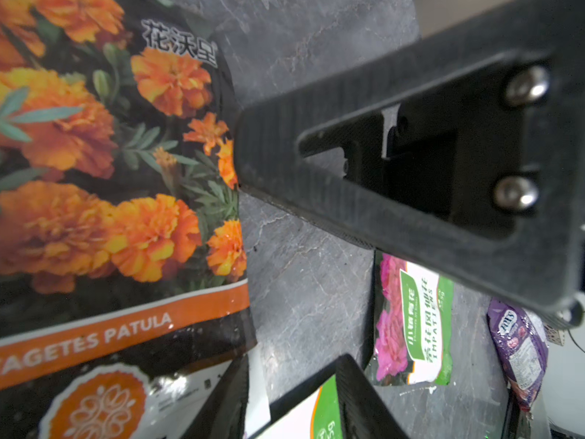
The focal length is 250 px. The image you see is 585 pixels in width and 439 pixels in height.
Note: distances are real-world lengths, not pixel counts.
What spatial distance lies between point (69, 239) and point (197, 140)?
0.051 metres

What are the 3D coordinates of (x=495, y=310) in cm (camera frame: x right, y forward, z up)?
(29.9, 36.2, -12.6)

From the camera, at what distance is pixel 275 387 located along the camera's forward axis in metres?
0.114

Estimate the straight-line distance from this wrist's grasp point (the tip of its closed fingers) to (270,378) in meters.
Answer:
0.027

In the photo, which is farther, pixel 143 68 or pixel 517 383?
pixel 517 383

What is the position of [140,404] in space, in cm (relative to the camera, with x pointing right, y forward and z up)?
(-4.9, 7.8, -5.6)

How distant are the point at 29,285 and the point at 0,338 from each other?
0.012m

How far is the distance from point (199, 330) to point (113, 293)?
0.031 metres

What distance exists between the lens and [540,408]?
1.666ft

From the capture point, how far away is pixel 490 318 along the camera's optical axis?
0.350m

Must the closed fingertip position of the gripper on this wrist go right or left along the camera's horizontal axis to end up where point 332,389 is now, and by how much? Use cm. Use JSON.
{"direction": "right", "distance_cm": 2.3}

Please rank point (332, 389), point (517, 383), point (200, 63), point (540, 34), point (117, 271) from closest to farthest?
1. point (540, 34)
2. point (117, 271)
3. point (200, 63)
4. point (332, 389)
5. point (517, 383)

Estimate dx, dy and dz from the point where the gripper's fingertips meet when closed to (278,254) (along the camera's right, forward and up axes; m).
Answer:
(-0.007, 0.029, 0.035)

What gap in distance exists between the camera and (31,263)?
2.59 inches

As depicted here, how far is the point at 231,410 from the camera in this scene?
0.067 m

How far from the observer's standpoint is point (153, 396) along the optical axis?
3.16 inches

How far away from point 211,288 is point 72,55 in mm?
83

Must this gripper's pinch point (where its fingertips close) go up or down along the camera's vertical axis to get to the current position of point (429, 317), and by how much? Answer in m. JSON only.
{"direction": "down", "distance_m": 0.028}

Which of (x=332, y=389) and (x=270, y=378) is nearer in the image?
(x=270, y=378)

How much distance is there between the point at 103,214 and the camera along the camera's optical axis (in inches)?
2.99

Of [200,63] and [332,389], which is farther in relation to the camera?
[332,389]

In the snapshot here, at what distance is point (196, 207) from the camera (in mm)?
95

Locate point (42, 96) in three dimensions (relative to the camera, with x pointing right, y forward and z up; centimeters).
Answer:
(-7.2, 7.0, 3.3)

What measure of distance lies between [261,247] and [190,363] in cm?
5.2

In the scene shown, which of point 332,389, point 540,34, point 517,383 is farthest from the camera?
point 517,383

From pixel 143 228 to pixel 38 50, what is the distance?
5.5 cm

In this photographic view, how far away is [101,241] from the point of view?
0.075 metres
